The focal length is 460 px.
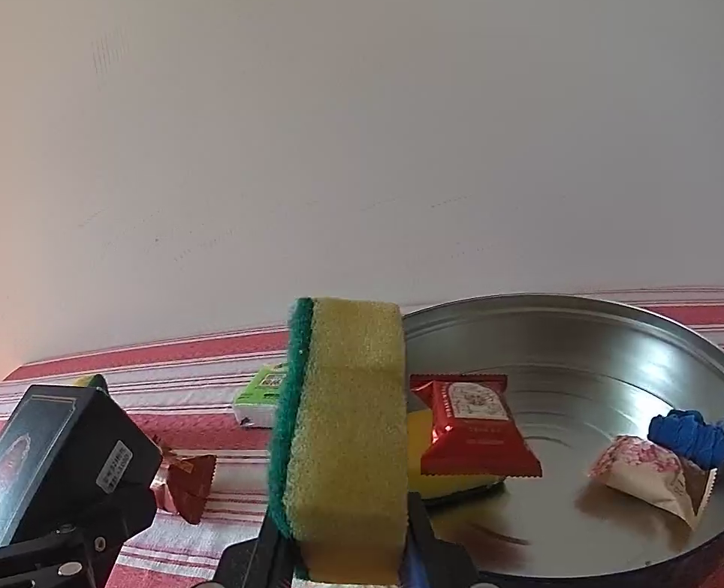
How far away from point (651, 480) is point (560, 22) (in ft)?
1.450

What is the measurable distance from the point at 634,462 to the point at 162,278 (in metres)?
0.533

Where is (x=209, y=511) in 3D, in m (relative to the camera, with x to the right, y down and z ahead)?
(-0.096, 0.133, 0.256)

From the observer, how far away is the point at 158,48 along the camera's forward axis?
0.450 metres

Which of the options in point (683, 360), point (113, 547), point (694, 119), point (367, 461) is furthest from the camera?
point (694, 119)

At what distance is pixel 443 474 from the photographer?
0.210 meters

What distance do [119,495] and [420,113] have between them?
43.4cm

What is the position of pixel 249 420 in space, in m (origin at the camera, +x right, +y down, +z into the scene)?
(-0.083, 0.092, 0.329)

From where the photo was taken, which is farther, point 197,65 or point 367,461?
point 197,65

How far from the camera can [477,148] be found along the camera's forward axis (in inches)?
18.09

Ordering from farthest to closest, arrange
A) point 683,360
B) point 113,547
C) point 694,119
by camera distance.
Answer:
point 694,119, point 683,360, point 113,547

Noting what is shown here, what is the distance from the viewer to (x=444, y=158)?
467mm

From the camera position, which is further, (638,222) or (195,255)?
(195,255)

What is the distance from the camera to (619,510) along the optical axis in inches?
8.01

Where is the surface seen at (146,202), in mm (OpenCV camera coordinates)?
(-255, -120, 517)

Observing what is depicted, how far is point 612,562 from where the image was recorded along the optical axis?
17.4 centimetres

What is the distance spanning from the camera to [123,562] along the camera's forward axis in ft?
0.716

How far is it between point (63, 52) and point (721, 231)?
84.0cm

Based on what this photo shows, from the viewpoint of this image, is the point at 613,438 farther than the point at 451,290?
No

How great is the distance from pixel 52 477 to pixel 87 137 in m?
0.522

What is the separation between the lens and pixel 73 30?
17.45 inches

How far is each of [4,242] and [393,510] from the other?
0.730 meters

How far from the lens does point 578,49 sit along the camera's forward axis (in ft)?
1.338
